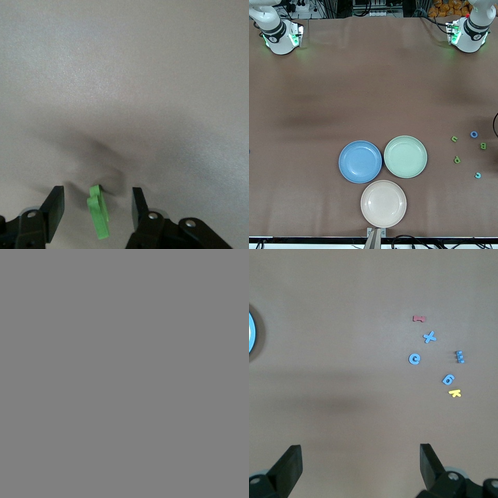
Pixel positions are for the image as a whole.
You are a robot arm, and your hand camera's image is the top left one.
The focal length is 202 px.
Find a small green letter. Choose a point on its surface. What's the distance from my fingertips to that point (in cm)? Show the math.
Where the fingertips would meet: at (97, 202), depth ≈ 16.4 cm
Small green letter: at (98, 211), depth ≈ 14.5 cm
Forward = object depth - fingertip depth = 14.5 - 16.4 = -1.9 cm
Right of the fingertips ≈ 0.2 cm
Down from the fingertips ≈ -0.1 cm
Distance = √(forward² + right² + down²) = √((-1.9)² + 0.2² + (-0.1)²) = 1.9 cm
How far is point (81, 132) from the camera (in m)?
0.164
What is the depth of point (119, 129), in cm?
16.3
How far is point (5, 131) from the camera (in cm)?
16.4
